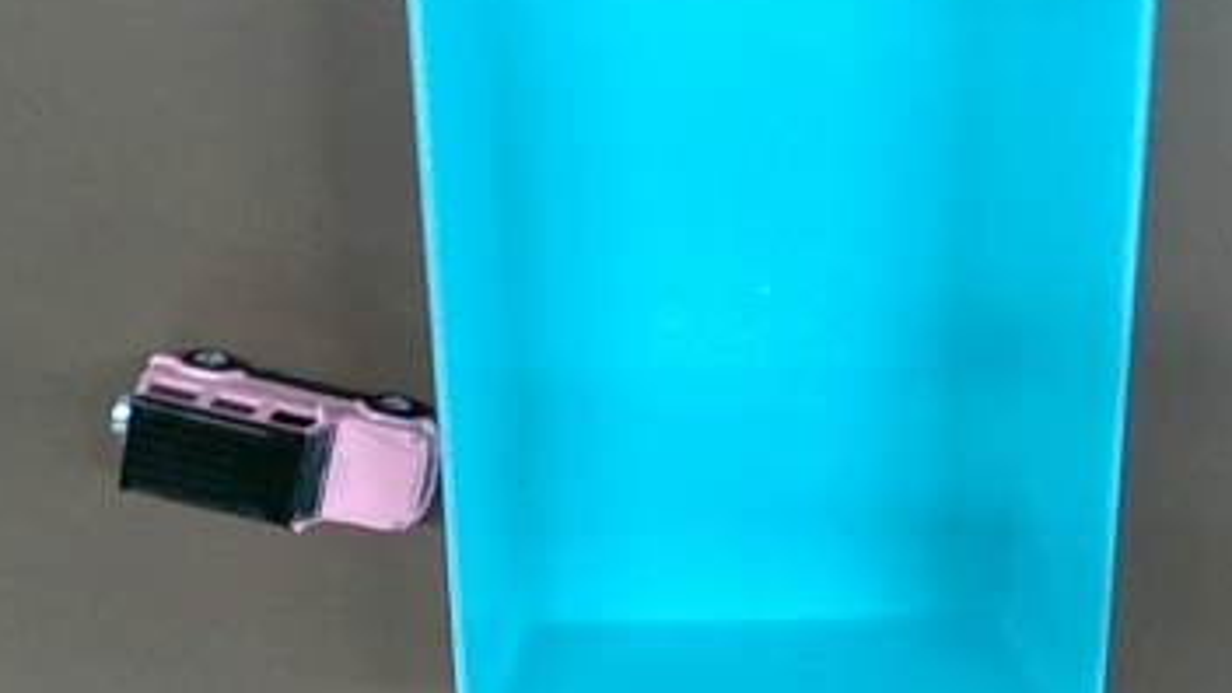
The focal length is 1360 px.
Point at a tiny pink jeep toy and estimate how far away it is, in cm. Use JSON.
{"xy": [229, 435], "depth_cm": 53.7}
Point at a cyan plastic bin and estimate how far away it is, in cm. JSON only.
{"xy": [782, 155], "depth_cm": 54.5}
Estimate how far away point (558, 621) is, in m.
0.594
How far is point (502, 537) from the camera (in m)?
0.564
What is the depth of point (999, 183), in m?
0.542
